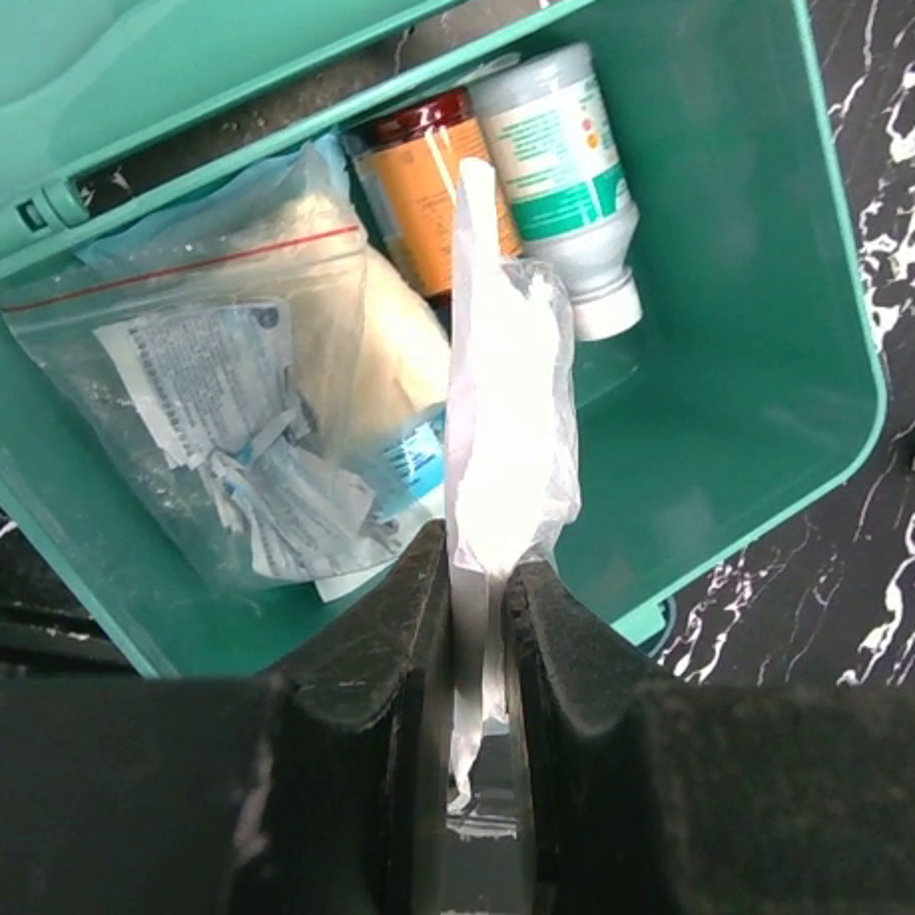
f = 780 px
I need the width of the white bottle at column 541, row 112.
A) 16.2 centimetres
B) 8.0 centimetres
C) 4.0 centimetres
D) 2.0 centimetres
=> C)
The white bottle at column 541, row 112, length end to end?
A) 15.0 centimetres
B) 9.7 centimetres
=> B)
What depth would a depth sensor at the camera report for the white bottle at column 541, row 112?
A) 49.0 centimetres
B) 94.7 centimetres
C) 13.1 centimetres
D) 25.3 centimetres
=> D)
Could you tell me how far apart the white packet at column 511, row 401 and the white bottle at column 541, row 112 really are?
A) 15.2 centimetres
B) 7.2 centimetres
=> A)
